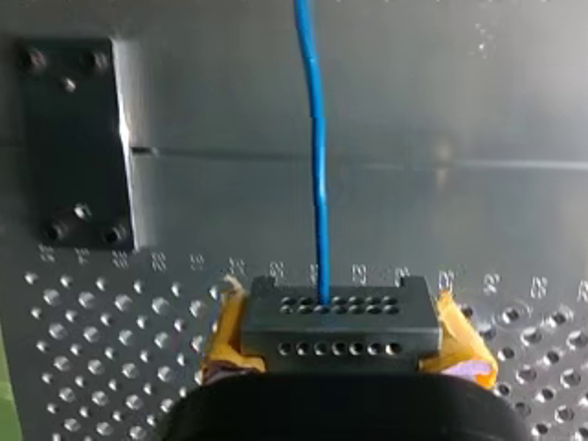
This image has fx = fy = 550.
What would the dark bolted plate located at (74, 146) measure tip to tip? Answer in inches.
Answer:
I'd guess 4in.
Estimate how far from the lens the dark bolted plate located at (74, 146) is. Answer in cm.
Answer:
26cm from the camera.
